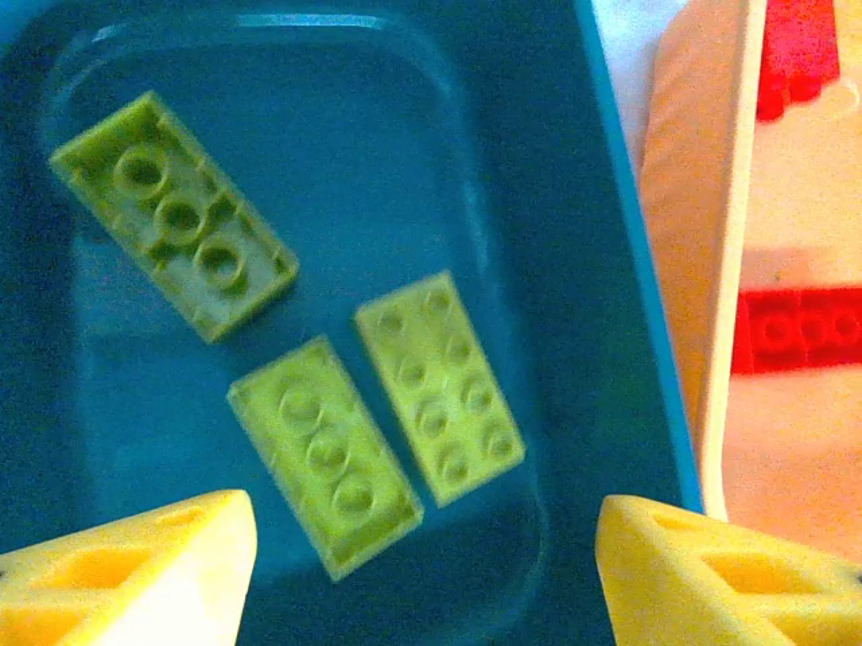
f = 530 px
In your own frame, how far and which ways do you need to move to touch the lime green plastic brick at (136, 168)? Answer: 8.0 cm to the left, 4.8 cm up, 8.0 cm forward
Please say whether the green lego at (303, 416) lies to the right of the robot's hand. True or false? Answer: false
Tell the distance of the fingers tips to the red lego at (788, 329). Answer: 16.9 cm
Moving forward 12 cm along where it's aimed, does the hand stay short of the green lego at (303, 416)? True or false? Answer: false
